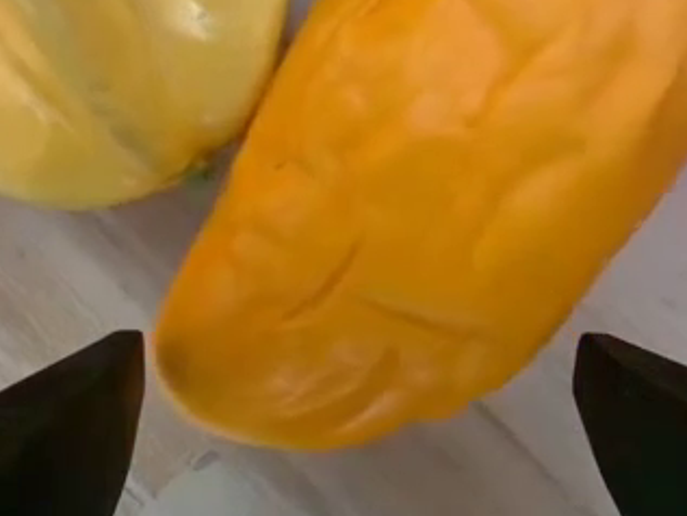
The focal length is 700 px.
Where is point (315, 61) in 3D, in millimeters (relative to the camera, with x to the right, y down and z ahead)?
(-4, -24, 86)

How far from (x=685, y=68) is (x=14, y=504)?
8.5 cm

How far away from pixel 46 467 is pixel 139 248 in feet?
0.249

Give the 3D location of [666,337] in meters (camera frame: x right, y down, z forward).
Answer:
(0.060, 0.015, 0.136)

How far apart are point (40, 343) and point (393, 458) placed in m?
0.078

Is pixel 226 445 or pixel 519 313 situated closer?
pixel 519 313

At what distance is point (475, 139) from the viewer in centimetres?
8.3

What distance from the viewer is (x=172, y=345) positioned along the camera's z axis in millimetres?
99

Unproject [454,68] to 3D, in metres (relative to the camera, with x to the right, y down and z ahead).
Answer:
(0.012, -0.022, 0.081)

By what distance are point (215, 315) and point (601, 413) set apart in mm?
55

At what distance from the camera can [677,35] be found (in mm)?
81

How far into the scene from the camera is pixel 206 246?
0.097 m

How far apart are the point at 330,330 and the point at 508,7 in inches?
1.74

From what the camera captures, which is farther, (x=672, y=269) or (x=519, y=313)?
(x=672, y=269)

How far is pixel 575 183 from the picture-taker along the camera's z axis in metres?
0.084

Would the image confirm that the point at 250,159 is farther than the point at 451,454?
No

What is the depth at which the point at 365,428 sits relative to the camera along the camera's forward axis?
9.9cm

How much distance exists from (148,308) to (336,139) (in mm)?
76

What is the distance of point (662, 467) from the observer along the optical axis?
8.8 centimetres

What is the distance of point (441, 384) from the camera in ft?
0.310

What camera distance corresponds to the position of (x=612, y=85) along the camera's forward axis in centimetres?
8.1
